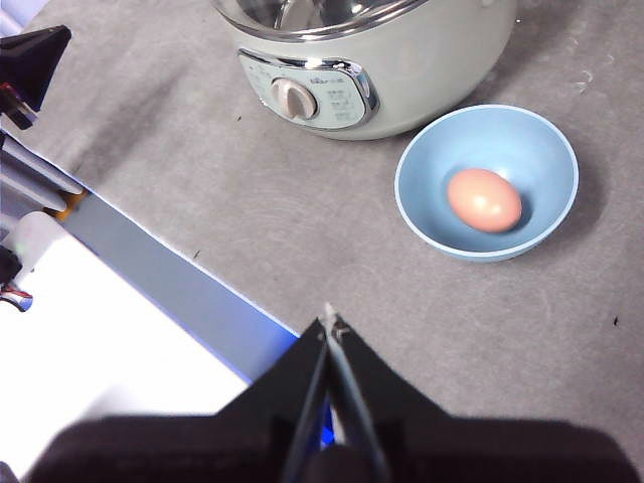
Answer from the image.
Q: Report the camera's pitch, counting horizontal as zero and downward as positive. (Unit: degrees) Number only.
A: 60
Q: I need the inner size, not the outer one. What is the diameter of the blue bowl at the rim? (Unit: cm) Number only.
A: 11
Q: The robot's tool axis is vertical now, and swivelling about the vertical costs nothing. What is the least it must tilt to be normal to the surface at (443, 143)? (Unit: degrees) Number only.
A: 69
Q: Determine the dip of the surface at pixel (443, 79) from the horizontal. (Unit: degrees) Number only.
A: 89
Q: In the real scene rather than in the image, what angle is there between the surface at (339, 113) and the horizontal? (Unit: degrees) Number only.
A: 86
